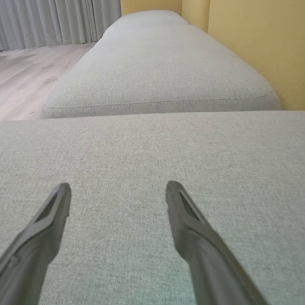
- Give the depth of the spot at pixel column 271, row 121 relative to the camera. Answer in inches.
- 13.5 inches.
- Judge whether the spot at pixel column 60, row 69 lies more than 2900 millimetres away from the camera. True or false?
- False.
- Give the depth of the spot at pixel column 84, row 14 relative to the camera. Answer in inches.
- 121.3 inches.
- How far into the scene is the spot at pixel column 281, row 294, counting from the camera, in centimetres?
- 14.2 centimetres.
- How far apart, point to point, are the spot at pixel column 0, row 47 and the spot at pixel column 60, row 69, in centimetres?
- 190.6 centimetres.
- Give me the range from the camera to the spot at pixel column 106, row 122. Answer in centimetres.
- 34.5 centimetres.
